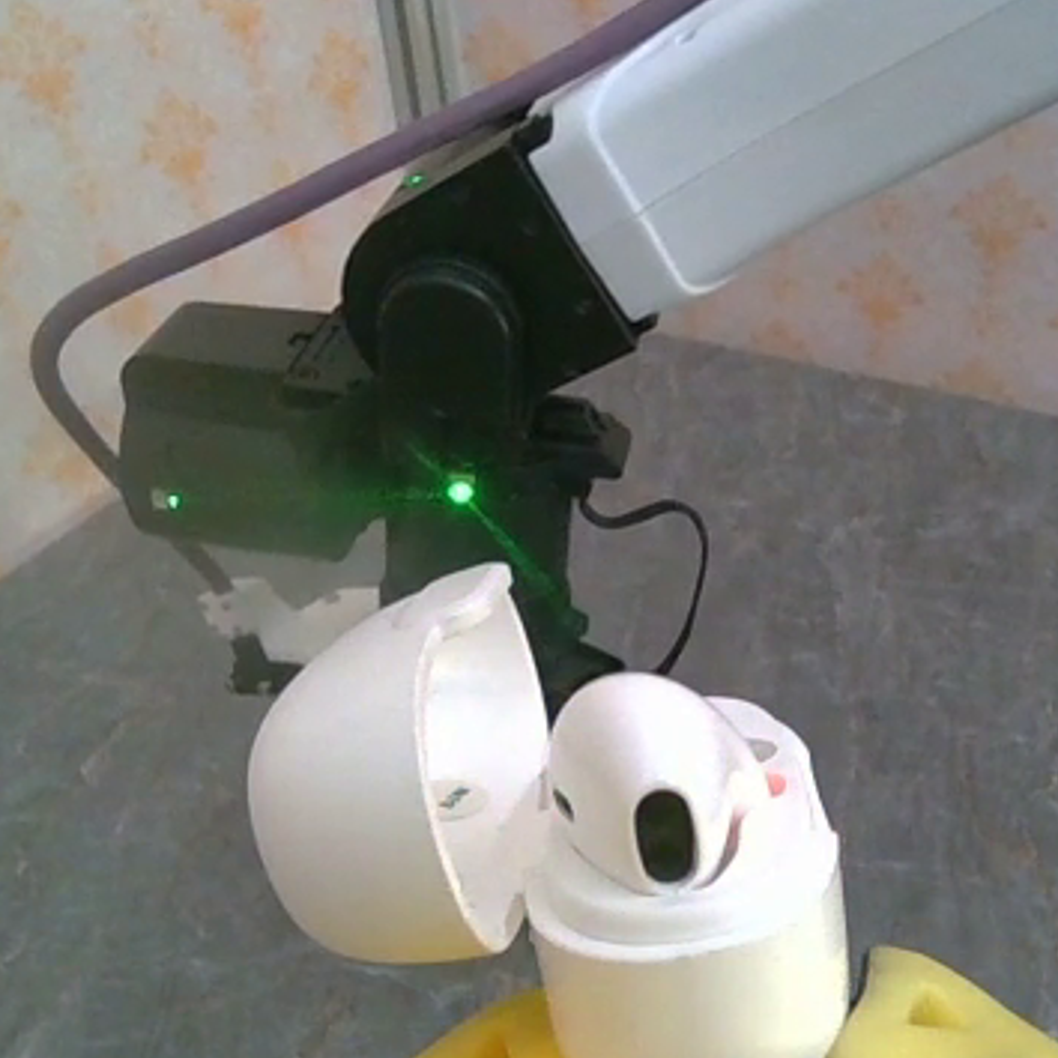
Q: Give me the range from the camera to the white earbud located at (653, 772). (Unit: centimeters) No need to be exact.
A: Roughly 7 cm from the viewpoint.
